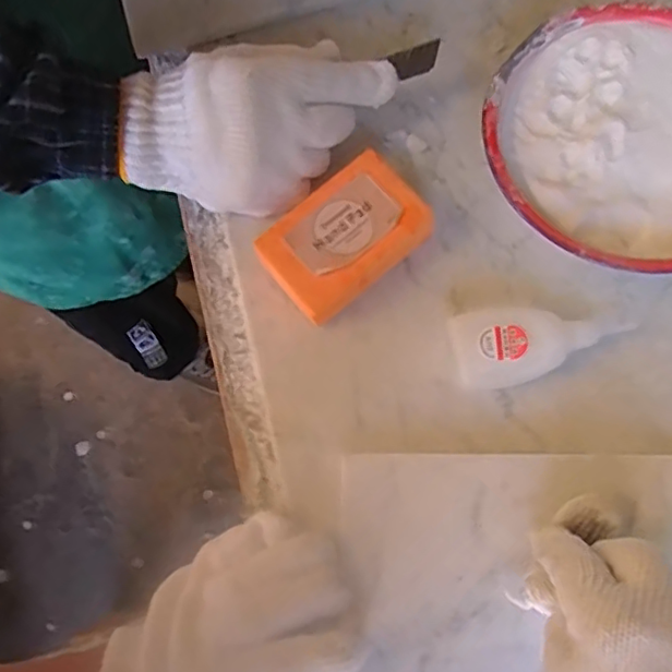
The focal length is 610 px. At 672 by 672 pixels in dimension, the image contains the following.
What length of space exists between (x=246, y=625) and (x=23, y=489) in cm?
102.0

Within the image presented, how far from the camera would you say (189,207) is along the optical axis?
1.371ft

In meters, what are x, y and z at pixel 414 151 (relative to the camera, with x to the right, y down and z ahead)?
(0.052, -0.122, 0.404)

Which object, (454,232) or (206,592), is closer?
(206,592)

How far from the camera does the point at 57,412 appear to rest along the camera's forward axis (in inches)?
47.83

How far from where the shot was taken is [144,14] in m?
0.431

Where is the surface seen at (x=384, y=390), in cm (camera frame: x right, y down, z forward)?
(2.8, 3.2, 35.7)

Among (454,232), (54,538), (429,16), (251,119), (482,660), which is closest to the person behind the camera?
(482,660)

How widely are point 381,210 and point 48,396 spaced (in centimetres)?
107.0

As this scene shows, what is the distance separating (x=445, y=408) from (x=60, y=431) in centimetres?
106.2

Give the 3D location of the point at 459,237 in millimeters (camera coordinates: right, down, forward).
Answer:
(78, -62, 385)

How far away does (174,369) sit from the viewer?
1.069m

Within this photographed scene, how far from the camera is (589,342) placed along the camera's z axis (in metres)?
0.347

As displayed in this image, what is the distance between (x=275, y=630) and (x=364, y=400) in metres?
0.129

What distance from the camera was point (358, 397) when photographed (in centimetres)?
35.6

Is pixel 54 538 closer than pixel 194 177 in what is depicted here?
No

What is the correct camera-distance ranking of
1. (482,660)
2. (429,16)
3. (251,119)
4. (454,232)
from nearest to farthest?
1. (482,660)
2. (251,119)
3. (454,232)
4. (429,16)

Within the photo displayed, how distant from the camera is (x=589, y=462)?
1.096 feet

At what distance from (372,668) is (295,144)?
0.937 ft

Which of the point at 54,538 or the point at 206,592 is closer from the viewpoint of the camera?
the point at 206,592

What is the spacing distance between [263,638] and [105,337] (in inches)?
29.09

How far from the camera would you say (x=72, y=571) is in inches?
47.05

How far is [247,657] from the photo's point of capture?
0.311m
